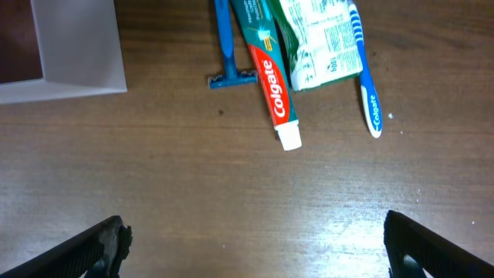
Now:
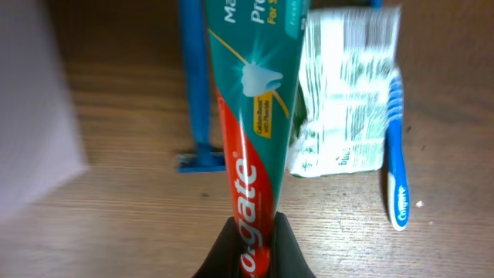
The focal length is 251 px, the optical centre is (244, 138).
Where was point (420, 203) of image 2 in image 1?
[390, 115]
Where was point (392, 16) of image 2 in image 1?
out of view
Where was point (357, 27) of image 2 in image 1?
out of view
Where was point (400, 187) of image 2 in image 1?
[372, 97]
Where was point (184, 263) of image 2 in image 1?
[202, 177]
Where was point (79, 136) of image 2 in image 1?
[124, 65]
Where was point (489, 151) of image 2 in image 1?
[436, 71]
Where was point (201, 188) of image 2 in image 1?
[218, 106]
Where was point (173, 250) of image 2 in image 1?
[193, 164]
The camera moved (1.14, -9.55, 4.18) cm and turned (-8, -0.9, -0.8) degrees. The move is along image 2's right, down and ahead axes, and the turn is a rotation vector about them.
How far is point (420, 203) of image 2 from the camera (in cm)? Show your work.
Match in image 1: (390, 115)
Lens distortion: small
Without the rotation = (390, 115) rotated by (8, 0.9, 0.8) degrees = (399, 81)
Parallax in y = 81 - 203 = -122 px
Pixels from centre = 81 - 138 = -57 px
Depth = (focal length · move down - pixels from centre · move ahead) / parallax = (251 · (-9.55) - (-57) · 4.18) / (-122) = (-2397.05 - (-238.26)) / (-122) = -2158.79 / (-122) = 17.7 cm
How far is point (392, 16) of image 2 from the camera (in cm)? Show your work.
Match in image 1: out of view, so can't triangulate
Depth by eye ≈ 12.0 cm
